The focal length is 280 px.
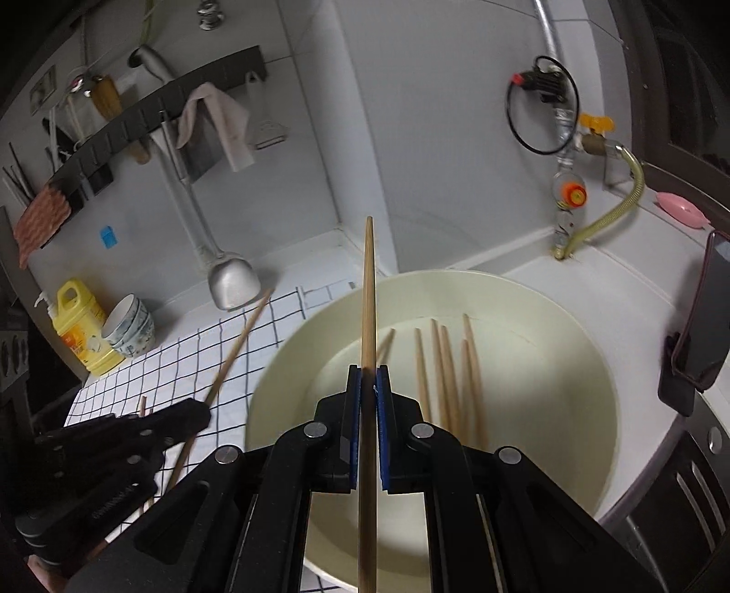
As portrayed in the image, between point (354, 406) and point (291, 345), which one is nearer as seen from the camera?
point (354, 406)

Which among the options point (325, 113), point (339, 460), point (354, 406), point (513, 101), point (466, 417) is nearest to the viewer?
point (339, 460)

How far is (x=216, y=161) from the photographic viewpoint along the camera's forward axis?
1.228 ft

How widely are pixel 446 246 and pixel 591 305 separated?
22.8cm

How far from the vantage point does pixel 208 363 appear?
1.227ft

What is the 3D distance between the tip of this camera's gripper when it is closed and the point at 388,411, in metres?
0.04

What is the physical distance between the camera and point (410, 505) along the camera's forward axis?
0.578ft

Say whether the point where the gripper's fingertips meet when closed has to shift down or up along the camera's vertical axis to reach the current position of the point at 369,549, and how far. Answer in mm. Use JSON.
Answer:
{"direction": "down", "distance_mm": 56}

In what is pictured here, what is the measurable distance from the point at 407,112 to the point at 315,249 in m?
0.36

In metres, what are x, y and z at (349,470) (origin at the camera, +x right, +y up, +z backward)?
(-0.005, -0.041, -0.065)

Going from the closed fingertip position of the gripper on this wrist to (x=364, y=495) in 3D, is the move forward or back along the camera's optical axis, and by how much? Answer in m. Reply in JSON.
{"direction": "back", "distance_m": 0.036}

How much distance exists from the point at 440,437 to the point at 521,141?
34.7 centimetres

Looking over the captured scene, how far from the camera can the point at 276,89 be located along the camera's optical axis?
35.8cm

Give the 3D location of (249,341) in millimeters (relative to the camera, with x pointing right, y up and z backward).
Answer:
(-173, -45, -387)

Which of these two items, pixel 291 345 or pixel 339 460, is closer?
pixel 339 460

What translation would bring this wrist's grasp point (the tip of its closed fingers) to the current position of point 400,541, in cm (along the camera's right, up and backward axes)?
(2.4, -13.1, -2.4)

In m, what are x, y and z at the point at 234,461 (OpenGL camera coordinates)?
(-0.035, -0.039, -0.060)

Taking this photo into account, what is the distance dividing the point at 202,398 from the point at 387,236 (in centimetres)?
32.5

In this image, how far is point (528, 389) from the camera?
0.22 metres

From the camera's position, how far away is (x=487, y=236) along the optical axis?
1.142 feet

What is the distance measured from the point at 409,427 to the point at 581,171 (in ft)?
1.40

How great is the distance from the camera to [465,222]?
1.066ft

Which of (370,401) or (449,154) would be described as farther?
(449,154)

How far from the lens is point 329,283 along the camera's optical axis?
455mm

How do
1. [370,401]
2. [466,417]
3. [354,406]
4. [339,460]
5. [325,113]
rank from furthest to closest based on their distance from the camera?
[325,113], [466,417], [370,401], [354,406], [339,460]

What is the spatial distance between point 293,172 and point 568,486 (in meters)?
0.58

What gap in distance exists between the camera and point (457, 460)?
63 mm
